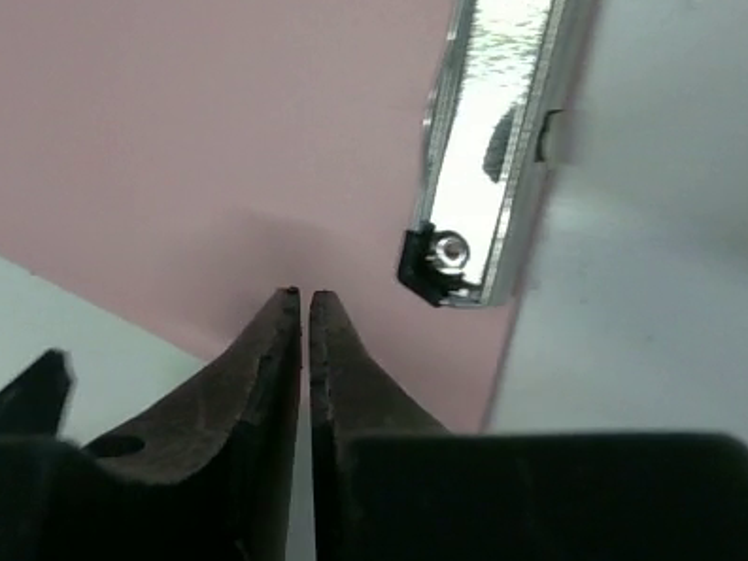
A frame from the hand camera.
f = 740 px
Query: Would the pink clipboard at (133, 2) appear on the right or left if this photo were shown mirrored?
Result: Right.
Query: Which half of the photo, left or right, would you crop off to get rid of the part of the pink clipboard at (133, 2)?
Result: Left.
